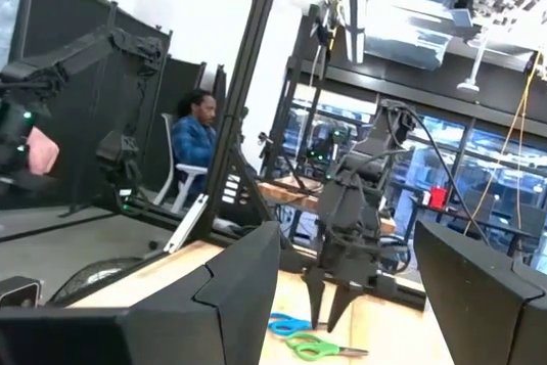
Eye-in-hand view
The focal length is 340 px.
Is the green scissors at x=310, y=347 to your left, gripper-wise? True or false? True.
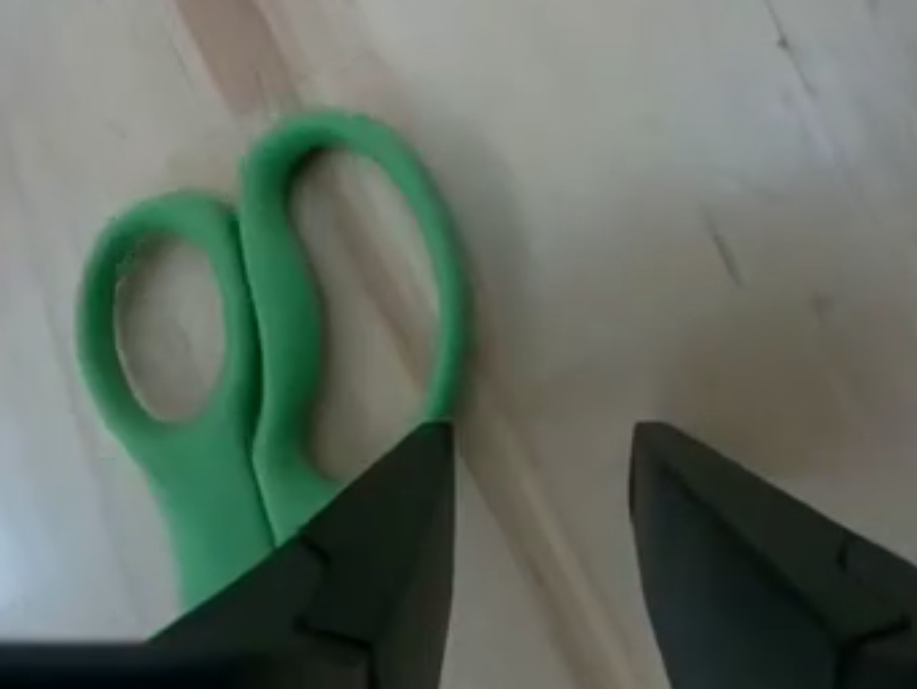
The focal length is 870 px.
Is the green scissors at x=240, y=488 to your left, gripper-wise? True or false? True.
